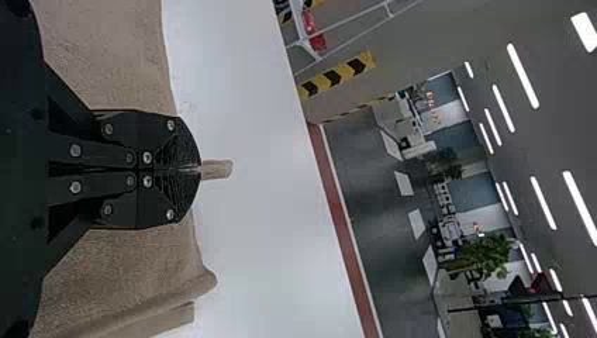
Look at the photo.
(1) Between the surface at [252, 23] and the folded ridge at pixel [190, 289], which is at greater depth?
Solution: the surface at [252, 23]
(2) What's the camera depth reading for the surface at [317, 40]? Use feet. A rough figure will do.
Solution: 7 ft
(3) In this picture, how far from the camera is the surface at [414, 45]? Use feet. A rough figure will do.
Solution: 7 ft
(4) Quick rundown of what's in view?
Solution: A black gripper, a tan cloth on a white tabletop, yellow-and-black striped markings, green plants and ceiling lights in a large indoor space.
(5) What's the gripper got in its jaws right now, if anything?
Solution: A pinched bit of tan cloth
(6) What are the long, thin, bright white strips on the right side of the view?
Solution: Ceiling lights
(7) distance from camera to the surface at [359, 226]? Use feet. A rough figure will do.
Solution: 11 ft
